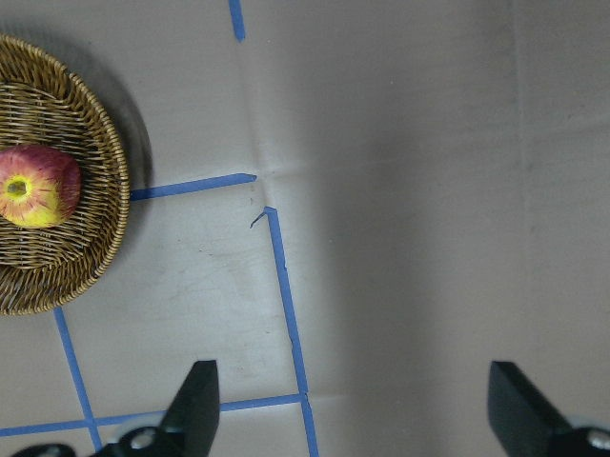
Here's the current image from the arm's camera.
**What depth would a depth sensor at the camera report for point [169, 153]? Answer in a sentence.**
From where the picture was taken, point [169, 153] is about 41.8 centimetres away.

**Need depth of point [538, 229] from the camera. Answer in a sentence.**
The distance from the camera to point [538, 229] is 42.1 centimetres.

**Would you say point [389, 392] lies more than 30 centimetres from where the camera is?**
Yes.

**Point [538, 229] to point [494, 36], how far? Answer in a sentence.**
The distance separating point [538, 229] and point [494, 36] is roughly 18.2 centimetres.

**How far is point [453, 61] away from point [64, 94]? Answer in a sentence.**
distance from point [453, 61] to point [64, 94] is roughly 34.9 centimetres

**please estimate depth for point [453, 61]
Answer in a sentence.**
The distance from the camera to point [453, 61] is 39.4 centimetres.

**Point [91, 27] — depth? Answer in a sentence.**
Point [91, 27] sits 39.8 centimetres from the camera.

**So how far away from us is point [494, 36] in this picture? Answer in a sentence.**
Point [494, 36] has a depth from the camera of 38.9 centimetres.

